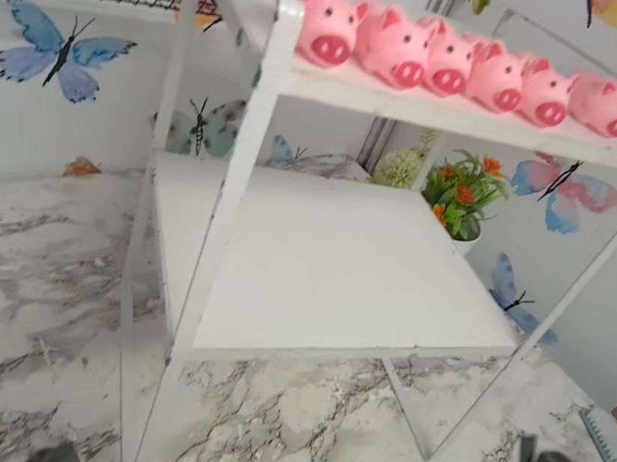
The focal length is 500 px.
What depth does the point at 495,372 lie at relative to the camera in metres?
0.652

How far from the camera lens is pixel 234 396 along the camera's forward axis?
48.0cm

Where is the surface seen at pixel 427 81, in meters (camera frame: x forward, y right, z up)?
(0.238, 0.057, 0.068)

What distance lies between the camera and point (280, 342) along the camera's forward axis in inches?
12.84

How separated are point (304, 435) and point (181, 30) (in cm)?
35.0

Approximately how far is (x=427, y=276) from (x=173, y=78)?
0.265 meters

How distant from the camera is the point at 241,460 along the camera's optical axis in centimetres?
44.0

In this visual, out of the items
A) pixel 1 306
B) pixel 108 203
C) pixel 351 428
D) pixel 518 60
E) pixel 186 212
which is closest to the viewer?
pixel 518 60

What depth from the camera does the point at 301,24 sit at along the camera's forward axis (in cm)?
19.0

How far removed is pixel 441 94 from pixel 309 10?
0.080 metres

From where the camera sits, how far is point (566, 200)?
718 mm

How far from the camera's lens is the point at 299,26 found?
19.0cm

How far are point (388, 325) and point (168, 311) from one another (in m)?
0.159

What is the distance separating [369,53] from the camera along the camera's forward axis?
0.731 ft

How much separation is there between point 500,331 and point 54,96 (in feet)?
1.651

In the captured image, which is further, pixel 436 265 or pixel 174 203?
pixel 436 265

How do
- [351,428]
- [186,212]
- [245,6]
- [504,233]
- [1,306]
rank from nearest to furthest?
[245,6] < [186,212] < [1,306] < [351,428] < [504,233]

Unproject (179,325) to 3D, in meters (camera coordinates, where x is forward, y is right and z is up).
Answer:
(0.278, -0.071, -0.048)

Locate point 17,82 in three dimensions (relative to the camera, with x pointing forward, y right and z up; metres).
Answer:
(0.507, -0.306, 0.147)

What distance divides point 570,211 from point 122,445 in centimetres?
63.1

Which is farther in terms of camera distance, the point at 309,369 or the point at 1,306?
the point at 309,369

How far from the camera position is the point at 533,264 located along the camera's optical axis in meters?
0.774

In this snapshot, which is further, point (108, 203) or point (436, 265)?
point (108, 203)
